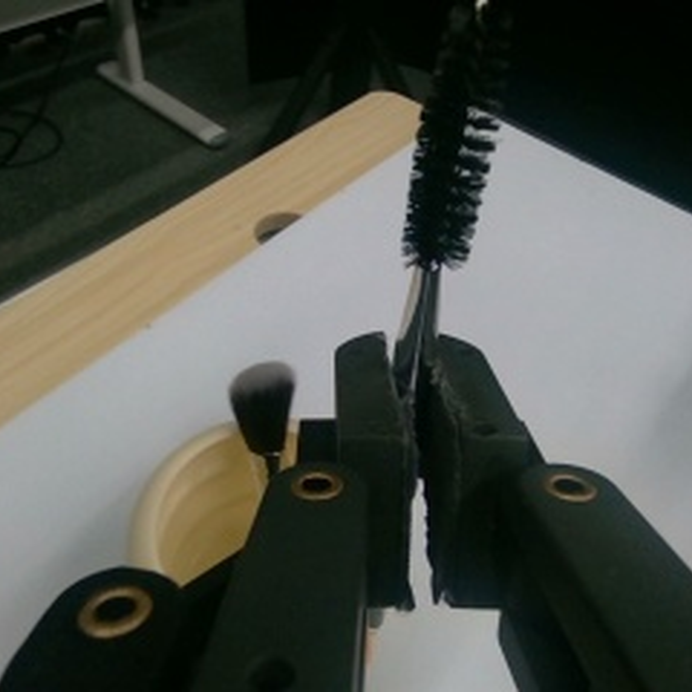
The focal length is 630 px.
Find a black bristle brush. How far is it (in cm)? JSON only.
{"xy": [451, 142], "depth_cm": 9.2}
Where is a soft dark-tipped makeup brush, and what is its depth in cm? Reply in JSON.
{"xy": [260, 396], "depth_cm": 22.9}
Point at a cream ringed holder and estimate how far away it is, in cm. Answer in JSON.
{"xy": [185, 506], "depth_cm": 26.7}
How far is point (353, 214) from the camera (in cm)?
49.2
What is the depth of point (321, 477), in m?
0.074
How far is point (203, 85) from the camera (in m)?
1.838
